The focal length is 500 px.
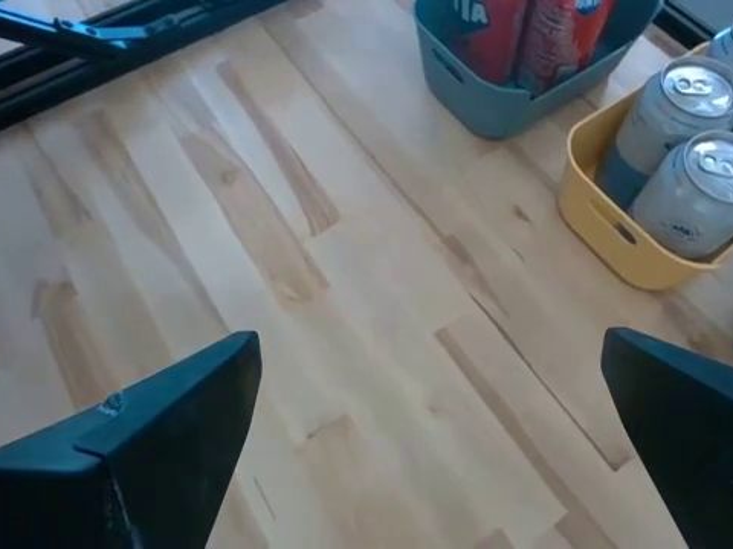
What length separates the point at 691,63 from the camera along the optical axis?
0.331m

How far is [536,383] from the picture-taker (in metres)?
0.365

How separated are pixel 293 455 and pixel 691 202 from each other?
1.029 feet

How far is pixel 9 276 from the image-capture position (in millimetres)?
435

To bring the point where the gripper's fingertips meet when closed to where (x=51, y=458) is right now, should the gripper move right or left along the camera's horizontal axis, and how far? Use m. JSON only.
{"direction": "left", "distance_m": 0.054}

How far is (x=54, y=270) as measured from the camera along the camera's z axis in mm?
434

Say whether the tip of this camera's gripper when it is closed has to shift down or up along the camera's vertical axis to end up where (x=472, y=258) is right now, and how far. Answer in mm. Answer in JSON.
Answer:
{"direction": "up", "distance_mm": 31}

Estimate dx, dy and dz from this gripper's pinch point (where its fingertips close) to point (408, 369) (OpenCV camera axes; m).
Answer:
(0.015, 0.055, 0.269)

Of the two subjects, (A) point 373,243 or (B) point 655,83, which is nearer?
(B) point 655,83

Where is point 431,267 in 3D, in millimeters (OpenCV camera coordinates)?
(55, -6, 412)

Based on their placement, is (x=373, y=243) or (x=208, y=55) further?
(x=208, y=55)

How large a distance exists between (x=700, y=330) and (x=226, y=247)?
0.392 m

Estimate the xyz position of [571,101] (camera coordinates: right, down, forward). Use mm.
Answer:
(199, -168, 466)

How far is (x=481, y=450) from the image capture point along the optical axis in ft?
1.145

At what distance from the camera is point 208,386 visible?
0.275 feet

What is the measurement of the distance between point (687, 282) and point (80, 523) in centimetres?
44.6

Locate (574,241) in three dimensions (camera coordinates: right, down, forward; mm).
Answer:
(178, -28, 412)

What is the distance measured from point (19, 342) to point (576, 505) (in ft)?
1.441

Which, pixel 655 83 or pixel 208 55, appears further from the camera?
pixel 208 55

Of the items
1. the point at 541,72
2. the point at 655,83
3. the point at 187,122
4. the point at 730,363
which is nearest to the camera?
the point at 655,83

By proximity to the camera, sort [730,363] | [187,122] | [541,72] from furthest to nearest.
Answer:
1. [187,122]
2. [541,72]
3. [730,363]

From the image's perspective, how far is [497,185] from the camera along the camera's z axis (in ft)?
1.448

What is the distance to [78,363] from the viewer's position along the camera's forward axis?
0.398m

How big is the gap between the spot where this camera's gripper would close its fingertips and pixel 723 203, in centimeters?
26.9

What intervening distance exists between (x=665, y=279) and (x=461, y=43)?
0.265 m

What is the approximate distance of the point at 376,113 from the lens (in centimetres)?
48.4

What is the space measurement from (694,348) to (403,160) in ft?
0.943
